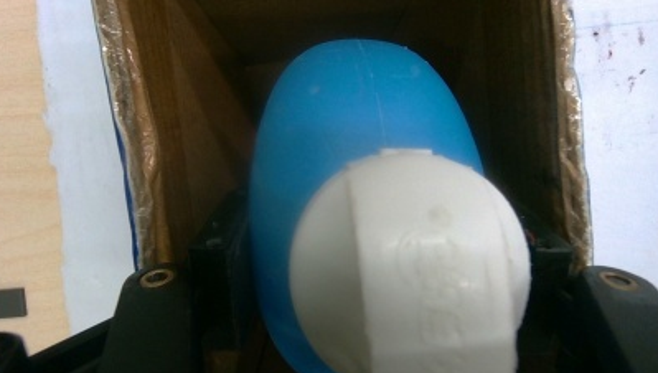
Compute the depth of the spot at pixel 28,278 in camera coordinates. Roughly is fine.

251 mm.

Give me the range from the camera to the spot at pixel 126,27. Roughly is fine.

74 mm.

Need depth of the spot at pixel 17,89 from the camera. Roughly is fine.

243 mm.

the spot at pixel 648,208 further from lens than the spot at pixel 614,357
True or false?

True.

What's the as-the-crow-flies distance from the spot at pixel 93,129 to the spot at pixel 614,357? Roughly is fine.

283 mm.

